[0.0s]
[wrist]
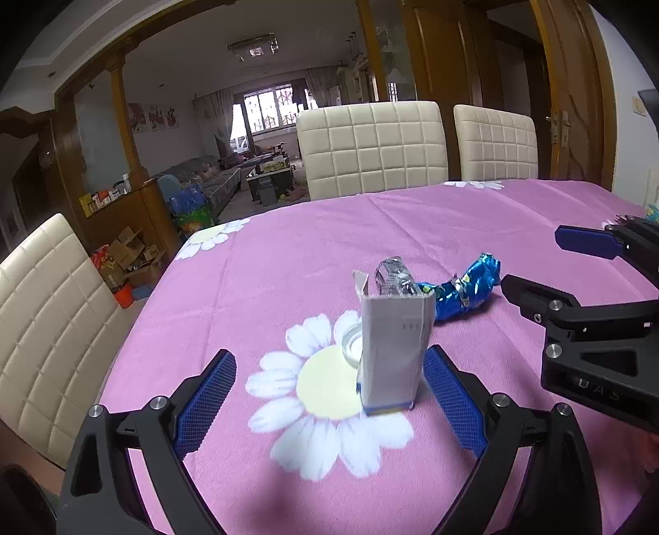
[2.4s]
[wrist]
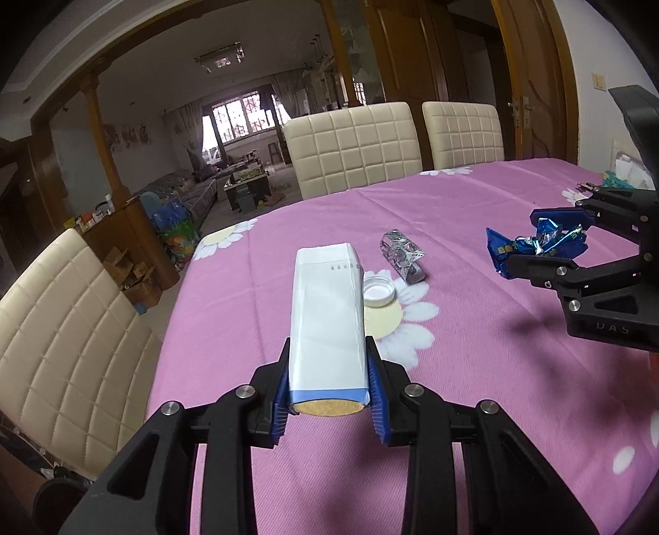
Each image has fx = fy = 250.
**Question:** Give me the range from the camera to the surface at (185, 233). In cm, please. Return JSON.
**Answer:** {"value_cm": 222}

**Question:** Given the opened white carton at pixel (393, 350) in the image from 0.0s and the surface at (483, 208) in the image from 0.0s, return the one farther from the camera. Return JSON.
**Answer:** {"value": "surface at (483, 208) in the image from 0.0s"}

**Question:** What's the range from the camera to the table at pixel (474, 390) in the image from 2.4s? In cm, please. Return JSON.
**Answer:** {"value_cm": 16}

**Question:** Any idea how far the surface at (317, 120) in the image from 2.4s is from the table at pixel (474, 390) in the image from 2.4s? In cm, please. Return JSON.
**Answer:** {"value_cm": 71}

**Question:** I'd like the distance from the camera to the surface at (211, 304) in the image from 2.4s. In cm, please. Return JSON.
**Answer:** {"value_cm": 32}

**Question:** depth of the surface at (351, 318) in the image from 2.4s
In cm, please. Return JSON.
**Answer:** {"value_cm": 11}

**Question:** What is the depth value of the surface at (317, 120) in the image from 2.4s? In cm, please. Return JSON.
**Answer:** {"value_cm": 61}

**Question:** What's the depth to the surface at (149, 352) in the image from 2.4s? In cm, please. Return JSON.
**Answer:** {"value_cm": 46}

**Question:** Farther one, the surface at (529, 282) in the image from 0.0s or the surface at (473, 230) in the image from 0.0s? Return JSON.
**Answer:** {"value": "surface at (473, 230) in the image from 0.0s"}

